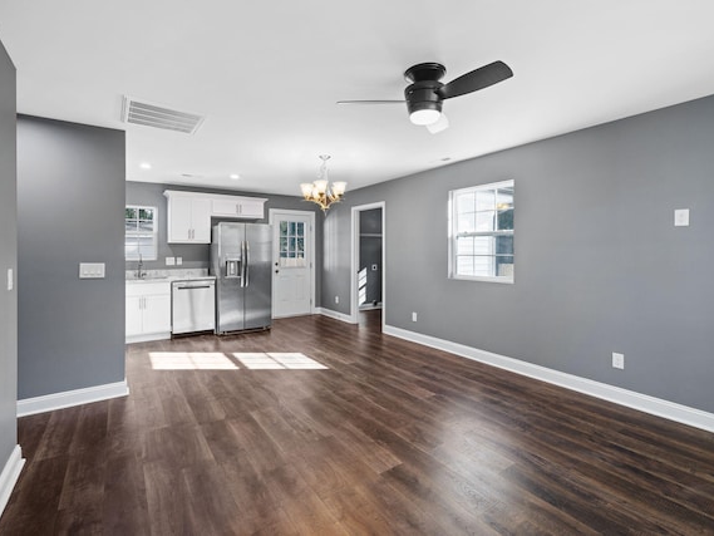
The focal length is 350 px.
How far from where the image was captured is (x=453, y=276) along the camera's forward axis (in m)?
4.67

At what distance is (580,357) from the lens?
3.35 metres

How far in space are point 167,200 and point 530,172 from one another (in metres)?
5.44

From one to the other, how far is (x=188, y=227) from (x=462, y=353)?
471cm

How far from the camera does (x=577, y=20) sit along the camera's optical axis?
178 centimetres

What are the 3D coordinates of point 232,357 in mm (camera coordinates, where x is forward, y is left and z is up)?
(4448, 1582, -1137)

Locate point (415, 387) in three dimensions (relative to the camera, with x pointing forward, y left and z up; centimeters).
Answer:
(344, -58, -117)

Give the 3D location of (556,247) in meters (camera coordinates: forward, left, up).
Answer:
(3.55, -2.02, 0.20)

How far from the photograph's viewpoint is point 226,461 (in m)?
2.21

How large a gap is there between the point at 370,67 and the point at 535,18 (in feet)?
3.02

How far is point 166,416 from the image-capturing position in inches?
111

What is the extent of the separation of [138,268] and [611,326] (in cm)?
636

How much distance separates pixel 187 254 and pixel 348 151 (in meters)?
3.70

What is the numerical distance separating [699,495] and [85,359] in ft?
14.7

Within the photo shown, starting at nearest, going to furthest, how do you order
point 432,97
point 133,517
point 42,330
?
point 133,517
point 432,97
point 42,330

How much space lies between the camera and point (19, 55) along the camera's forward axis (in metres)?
2.07

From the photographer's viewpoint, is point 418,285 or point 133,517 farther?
point 418,285

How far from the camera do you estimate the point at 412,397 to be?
10.5 ft

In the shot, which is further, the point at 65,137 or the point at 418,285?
the point at 418,285

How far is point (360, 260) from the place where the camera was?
8.31 m

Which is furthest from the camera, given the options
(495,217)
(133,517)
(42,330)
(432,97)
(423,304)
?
(423,304)

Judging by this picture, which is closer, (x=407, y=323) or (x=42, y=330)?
(x=42, y=330)

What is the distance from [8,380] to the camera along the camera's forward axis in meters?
2.00
